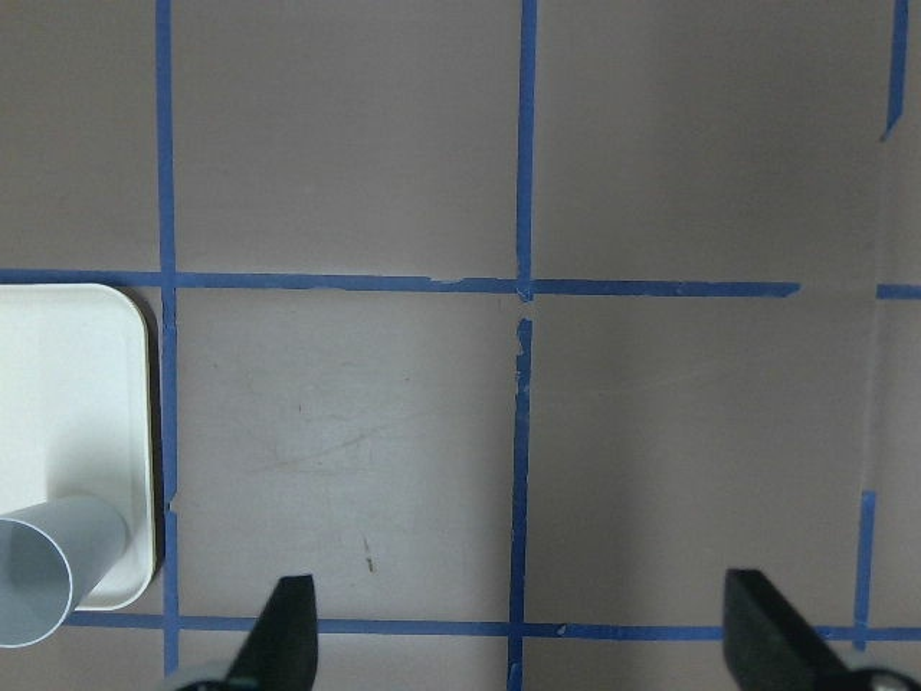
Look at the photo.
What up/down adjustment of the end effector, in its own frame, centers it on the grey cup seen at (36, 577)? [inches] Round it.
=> 5 in down
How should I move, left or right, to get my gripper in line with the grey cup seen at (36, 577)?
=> Left
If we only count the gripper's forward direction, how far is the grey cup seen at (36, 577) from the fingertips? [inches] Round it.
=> 10 in
